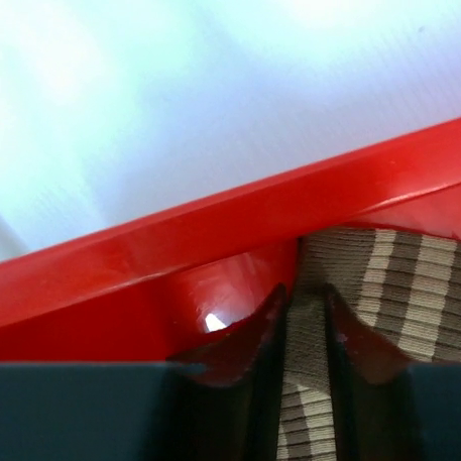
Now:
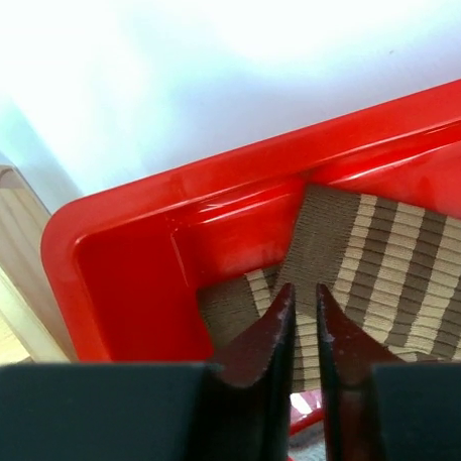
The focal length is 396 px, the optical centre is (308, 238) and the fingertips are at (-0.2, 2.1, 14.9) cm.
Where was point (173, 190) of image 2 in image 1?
[112, 263]
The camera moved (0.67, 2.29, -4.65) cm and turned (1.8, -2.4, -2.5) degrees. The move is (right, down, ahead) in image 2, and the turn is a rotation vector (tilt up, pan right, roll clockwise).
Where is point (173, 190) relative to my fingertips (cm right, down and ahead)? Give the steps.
In image 1: (112, 263)
Lens distortion: small
Without the rotation = (112, 263) rotated by (-1.8, 2.4, 2.5) degrees = (131, 267)
Disparity in y = 267 - 190 = 77 px
Pixels from centre = 267 - 238 = 29 px
Depth = (focal length * move down - pixels from centre * move ahead) / disparity = (396 * 2.29 - 29 * (-4.65)) / 77 = (906.84 - (-134.85)) / 77 = 1041.69 / 77 = 13.5 cm
Right of the camera = (x - centre x) * depth / focal length = (173 - 308) * 13.5 / 396 = -4.6 cm
Down from the camera = (y - centre y) * depth / focal length = (190 - 238) * 13.5 / 396 = -1.6 cm
From the fingertips = (right, down, depth) - fingertips = (-4.6, -1.6, 13.5) - (-0.2, 2.1, 14.9) = (-4.4, -3.7, -1.4) cm
Would the fingertips close on that exact spot? no
